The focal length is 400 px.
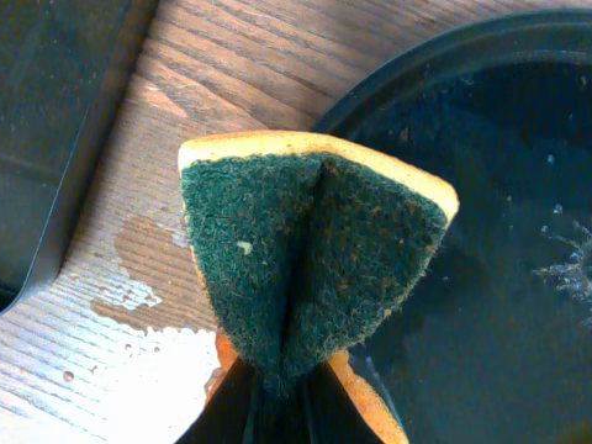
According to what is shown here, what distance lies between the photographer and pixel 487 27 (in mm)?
211

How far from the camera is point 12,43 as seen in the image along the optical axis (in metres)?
0.208

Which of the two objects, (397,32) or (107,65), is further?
(397,32)

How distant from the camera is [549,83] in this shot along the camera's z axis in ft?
0.750

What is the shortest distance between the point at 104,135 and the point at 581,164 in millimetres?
262

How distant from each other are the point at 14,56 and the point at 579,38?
304mm

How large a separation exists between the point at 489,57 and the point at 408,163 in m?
0.072

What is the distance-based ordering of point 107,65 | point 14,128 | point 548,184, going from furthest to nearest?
point 548,184, point 14,128, point 107,65

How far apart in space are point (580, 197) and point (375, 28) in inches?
5.89

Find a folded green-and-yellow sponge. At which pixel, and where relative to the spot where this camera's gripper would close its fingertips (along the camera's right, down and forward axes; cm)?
(315, 259), offset (0.9, -2.7, -1.9)

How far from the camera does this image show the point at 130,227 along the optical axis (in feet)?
0.694

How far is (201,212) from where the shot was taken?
71 millimetres

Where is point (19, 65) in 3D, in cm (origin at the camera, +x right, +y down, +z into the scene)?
(-15.0, -8.4, 20.8)

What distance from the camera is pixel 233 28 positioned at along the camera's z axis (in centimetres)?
22.0

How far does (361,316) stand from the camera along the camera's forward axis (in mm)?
74

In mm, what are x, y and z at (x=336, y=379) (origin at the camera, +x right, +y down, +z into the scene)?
(7, 29, 75)

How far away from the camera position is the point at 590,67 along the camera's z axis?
228 millimetres

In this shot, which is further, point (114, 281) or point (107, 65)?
point (114, 281)
